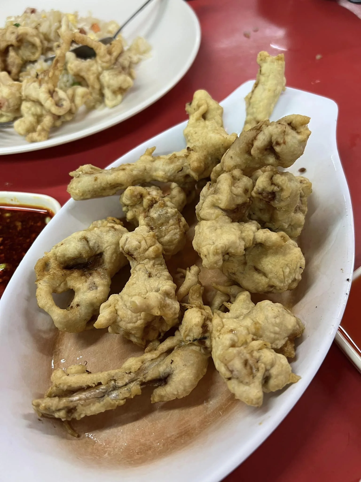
[request] What's the depth to the fried food piece at pixel 136,371? Reply in plain English.
[reply] The distance from the camera to the fried food piece at pixel 136,371 is 0.231 m.
[request] how long the fried food piece at pixel 136,371 is? Reply in plain English.
[reply] Based on the photo, the length of the fried food piece at pixel 136,371 is estimated at 0.095 m.
